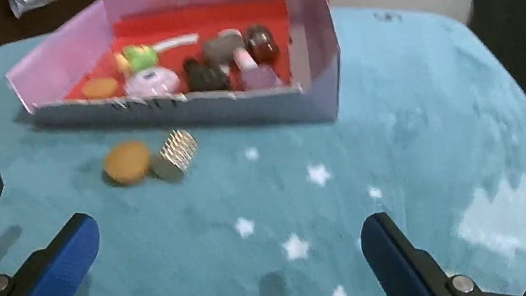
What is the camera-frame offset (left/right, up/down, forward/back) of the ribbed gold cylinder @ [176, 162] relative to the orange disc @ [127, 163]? 0.039 m right, then 0.003 m up, then 0.011 m back.
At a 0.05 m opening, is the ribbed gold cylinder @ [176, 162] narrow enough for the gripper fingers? Yes.
